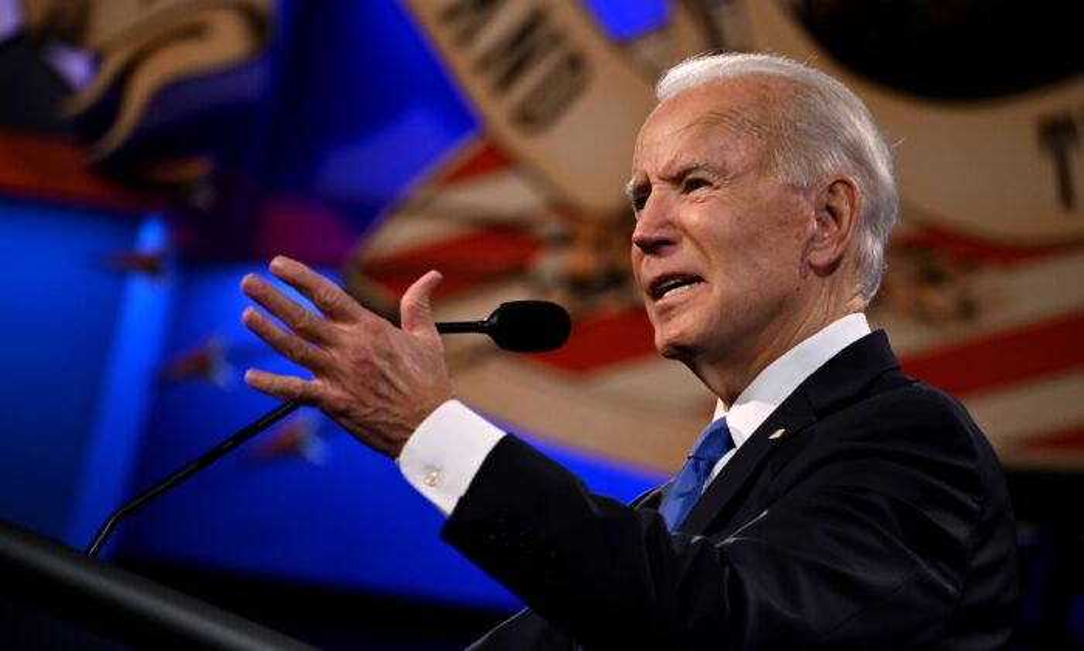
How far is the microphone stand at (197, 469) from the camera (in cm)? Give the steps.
Opposite edges: (86, 548), (289, 401)
Real span parallel to the image plane ≈ 17.3 cm
Apparent span = √((289 - 86)² + (548 - 401)²) = 251 px
Focal length ≈ 6370 px
Distance = focal length × real span / apparent span = 6370 × 17.3 / 251 = 439.0 cm
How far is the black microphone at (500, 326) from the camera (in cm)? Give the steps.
Opposite edges: (435, 326), (571, 326)
Real span parallel to the image plane ≈ 9.4 cm
Apparent span = 571 - 435 = 136 px
Distance = focal length × real span / apparent span = 6370 × 9.4 / 136 = 440.3 cm
